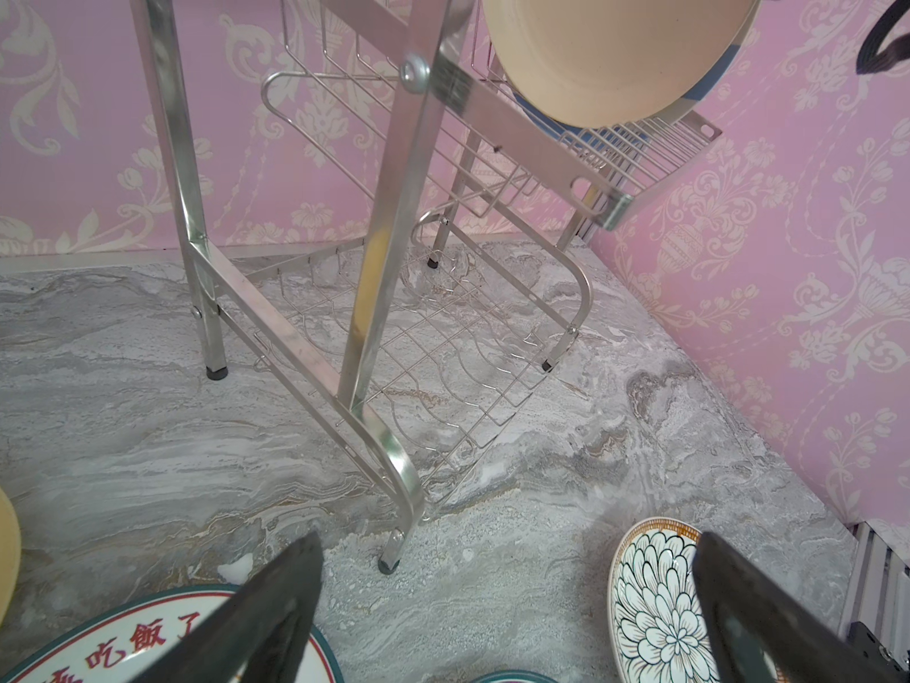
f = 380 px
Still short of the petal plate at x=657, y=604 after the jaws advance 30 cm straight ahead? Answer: No.
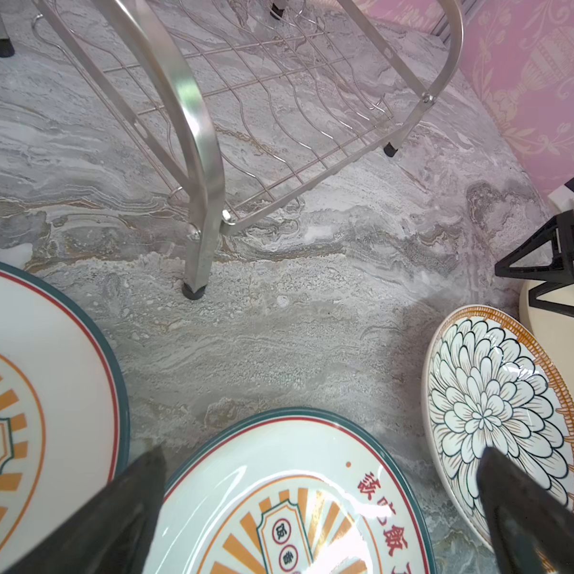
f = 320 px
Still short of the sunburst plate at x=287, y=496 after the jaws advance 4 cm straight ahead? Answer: Yes.
